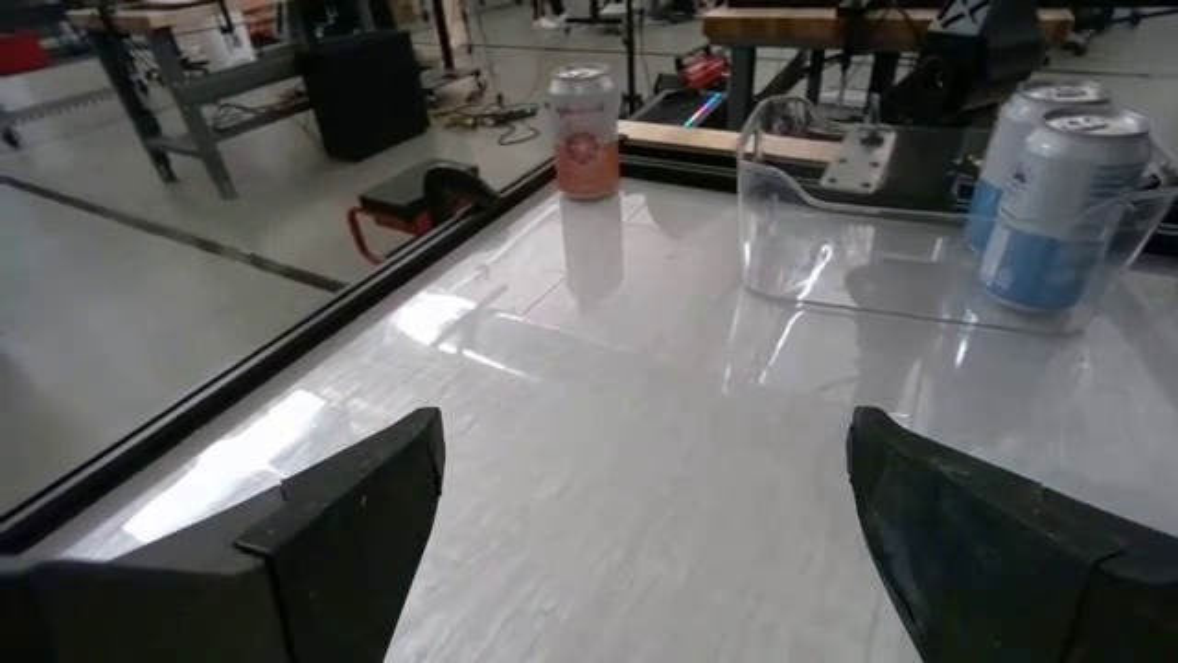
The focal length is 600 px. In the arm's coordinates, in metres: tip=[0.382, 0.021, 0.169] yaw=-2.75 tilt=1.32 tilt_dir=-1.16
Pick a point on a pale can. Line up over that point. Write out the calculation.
Pale can: pixel (1081, 162)
Where the gripper would land: below the image
Gap right in the image ~ 0.278 m
Gap up in the image ~ 0.273 m
Image right, in the arm's axes = (cos(yaw), sin(yaw)) = (cos(-2.75), sin(-2.75)) = (-0.924, -0.382)
Image up, in the arm's axes = (-sin(yaw), cos(yaw)) = (0.382, -0.924)
Move = gap right * image right + gap up * image up = 0.278 * (-0.924, -0.382) + 0.273 * (0.382, -0.924) = (-0.153, -0.358) m
New position = tip + move = (0.382, 0.021) + (-0.153, -0.358) = (0.229, -0.337) m
Length of the move = sqrt((-0.153)**2 + (-0.358)**2) = 0.389 m
Lined up to begin with (within 0.02 m)? 0.389 >= 0.02, so no
